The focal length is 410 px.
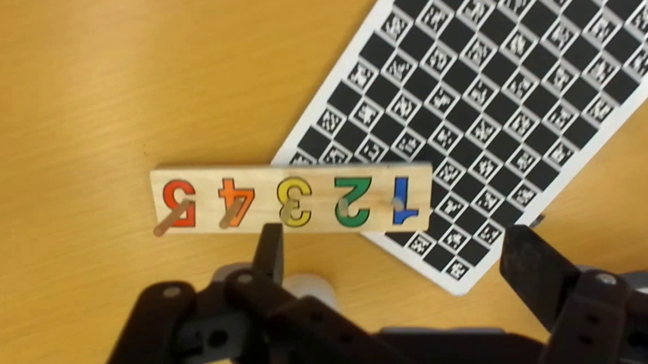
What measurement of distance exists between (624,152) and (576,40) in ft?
0.364

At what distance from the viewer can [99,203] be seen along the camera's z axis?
33.3 centimetres

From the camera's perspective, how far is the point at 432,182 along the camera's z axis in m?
0.324

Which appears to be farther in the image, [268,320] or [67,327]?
[67,327]

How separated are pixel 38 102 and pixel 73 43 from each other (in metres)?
0.055

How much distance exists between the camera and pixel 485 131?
1.023 feet

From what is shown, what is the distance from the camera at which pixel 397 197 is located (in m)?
0.313

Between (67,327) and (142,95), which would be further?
(67,327)

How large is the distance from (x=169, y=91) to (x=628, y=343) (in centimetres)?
29.9

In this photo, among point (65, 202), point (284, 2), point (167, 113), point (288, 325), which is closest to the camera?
point (288, 325)

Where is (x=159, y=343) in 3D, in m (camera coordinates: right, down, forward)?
(-0.036, 0.035, 0.088)

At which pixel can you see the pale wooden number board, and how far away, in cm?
(318, 199), 31.6 cm

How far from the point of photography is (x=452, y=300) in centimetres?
37.9

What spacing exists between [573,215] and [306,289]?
0.238 meters

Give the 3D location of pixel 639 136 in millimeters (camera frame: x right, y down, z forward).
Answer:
(254, -37, 335)

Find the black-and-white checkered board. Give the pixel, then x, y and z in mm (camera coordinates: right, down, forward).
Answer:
(483, 113), at (119, -51, 308)

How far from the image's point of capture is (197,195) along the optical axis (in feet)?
1.045

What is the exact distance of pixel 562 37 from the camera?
0.956ft

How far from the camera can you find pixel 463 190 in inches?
12.82
